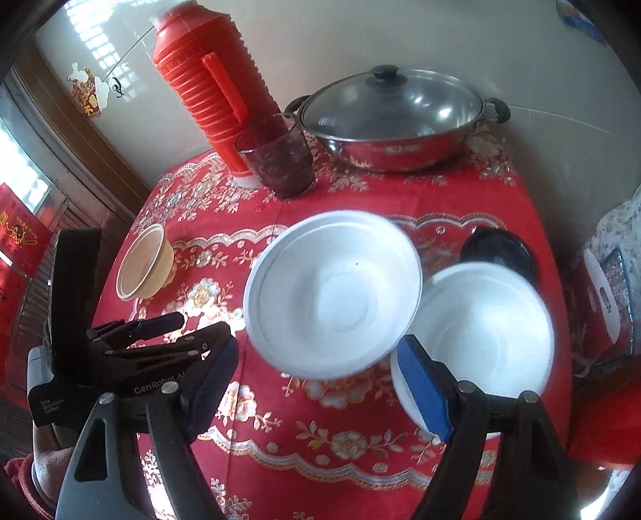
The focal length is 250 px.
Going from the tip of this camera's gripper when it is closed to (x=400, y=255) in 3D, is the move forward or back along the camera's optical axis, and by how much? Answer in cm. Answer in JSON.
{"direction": "forward", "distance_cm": 6.0}

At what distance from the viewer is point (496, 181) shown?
9.61 inches

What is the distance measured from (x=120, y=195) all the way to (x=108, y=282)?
1.224 feet

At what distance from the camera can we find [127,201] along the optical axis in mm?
649

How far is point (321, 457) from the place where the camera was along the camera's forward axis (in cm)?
17.6

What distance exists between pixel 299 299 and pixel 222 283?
0.402 ft

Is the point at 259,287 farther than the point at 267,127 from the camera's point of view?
No

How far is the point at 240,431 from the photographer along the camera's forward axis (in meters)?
0.208

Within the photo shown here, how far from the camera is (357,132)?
340 mm

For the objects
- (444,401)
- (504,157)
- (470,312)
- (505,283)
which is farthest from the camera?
(504,157)

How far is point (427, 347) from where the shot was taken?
0.605 feet

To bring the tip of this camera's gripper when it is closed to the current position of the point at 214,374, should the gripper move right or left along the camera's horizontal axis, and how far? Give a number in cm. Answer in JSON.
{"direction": "left", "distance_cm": 4.2}

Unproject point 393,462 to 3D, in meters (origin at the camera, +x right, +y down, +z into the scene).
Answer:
(0.064, 0.163, 0.156)

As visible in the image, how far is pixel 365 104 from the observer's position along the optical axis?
0.333 metres

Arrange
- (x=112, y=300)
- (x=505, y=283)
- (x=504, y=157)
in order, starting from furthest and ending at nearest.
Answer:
(x=112, y=300), (x=504, y=157), (x=505, y=283)

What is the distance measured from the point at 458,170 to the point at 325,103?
234 millimetres

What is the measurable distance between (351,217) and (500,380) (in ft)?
0.660

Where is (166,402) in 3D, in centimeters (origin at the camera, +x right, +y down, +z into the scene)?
(-5.1, 4.5, 6.3)

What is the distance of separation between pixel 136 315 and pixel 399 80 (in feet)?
1.820

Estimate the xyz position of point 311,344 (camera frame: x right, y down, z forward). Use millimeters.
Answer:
(-6, 68, 222)

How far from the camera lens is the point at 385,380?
0.196 m

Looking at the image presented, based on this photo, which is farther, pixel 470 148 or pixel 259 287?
pixel 470 148

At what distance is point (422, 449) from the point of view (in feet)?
0.504

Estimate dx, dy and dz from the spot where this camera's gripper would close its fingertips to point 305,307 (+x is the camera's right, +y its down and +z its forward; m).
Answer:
(-0.014, 0.002, 0.123)

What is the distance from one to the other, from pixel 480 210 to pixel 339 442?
11.24 inches

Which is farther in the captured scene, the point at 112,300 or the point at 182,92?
the point at 112,300

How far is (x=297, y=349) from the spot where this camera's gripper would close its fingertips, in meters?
0.083
